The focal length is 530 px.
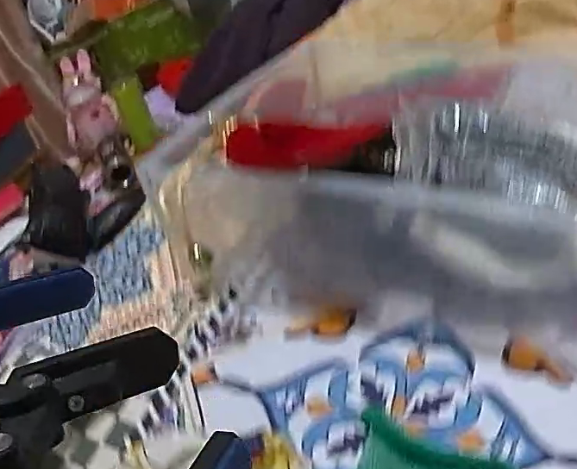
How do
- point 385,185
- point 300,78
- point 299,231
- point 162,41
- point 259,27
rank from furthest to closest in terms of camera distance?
1. point 162,41
2. point 259,27
3. point 300,78
4. point 299,231
5. point 385,185

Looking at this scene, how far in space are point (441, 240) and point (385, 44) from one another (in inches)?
6.97

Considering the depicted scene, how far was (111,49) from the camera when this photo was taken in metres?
1.58

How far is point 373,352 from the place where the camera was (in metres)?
0.22

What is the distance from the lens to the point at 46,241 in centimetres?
77.2

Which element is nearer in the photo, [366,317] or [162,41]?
[366,317]

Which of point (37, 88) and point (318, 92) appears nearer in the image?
point (318, 92)

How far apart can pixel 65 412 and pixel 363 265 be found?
131 mm

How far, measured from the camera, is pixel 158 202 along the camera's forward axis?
0.838 feet

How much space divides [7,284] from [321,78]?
239 millimetres

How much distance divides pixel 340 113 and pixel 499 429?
25.2 centimetres

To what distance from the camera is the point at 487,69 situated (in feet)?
0.94

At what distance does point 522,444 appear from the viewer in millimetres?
168

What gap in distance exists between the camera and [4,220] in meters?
0.94

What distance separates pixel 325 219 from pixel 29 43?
1.94 metres

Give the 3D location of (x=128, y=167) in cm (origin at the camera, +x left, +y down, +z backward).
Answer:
(32.9, -14.0, -105.0)

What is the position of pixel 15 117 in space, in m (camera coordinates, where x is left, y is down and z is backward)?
(0.683, -0.300, -1.175)

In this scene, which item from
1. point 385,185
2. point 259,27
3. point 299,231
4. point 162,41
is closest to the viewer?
point 385,185

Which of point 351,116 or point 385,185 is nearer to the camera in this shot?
point 385,185

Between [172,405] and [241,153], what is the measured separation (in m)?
0.12

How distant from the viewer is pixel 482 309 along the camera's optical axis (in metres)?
0.20

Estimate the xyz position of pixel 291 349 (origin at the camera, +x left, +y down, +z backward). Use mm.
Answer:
(-1, 52, -239)

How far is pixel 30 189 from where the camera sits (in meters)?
0.85
